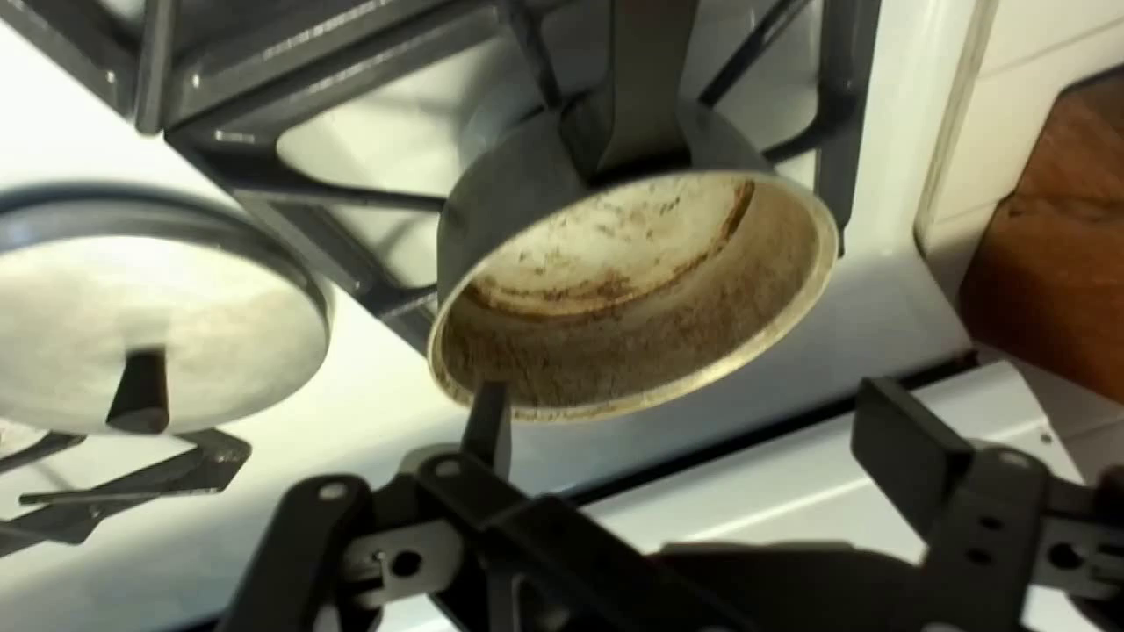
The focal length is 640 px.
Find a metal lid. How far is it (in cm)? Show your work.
Position in the image: (150, 288)
Edges: (164, 202), (164, 431)
Apparent size = 431 − 202 = 229 px
Actual size ≈ 9.7 cm
Depth = focal length × actual size ÷ apparent size = 640 × 9.7 ÷ 229 = 27.1 cm
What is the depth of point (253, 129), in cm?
22.8
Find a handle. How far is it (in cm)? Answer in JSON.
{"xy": [622, 132], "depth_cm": 17.3}
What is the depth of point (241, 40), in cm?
20.7
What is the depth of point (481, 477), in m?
0.11
